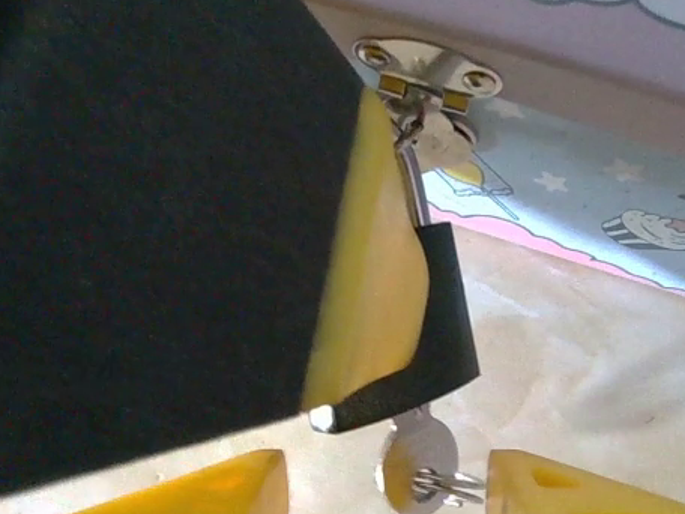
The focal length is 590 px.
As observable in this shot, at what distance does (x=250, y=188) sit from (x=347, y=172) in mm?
13

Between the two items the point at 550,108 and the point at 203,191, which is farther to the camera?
the point at 550,108

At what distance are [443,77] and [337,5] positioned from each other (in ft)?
0.067

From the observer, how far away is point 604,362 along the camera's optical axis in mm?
136

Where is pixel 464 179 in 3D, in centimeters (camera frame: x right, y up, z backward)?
(2.7, 1.7, -12.8)

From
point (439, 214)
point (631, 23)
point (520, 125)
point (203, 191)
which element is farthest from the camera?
point (439, 214)

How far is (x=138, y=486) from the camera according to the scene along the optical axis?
13.6 cm

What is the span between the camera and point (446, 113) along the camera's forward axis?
0.343 ft

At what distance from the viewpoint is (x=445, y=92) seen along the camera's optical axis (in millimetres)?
99

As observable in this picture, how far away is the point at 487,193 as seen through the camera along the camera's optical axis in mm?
129

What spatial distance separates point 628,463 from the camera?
12.9 cm

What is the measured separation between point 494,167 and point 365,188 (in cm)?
5.6

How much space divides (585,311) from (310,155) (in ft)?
0.328

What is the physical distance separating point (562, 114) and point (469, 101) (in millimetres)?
16

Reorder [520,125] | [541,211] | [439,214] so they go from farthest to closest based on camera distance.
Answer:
[439,214] → [541,211] → [520,125]

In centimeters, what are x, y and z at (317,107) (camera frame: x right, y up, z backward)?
(-0.3, 1.7, -6.6)

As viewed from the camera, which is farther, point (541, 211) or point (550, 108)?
point (541, 211)

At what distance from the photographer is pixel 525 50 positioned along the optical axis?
0.082 meters

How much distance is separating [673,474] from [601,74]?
0.320ft

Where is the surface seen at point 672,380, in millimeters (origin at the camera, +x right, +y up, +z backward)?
(79, -30, -134)

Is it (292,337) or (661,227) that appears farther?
(661,227)

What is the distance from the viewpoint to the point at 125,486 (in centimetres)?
13.6

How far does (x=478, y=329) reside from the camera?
14.1 centimetres
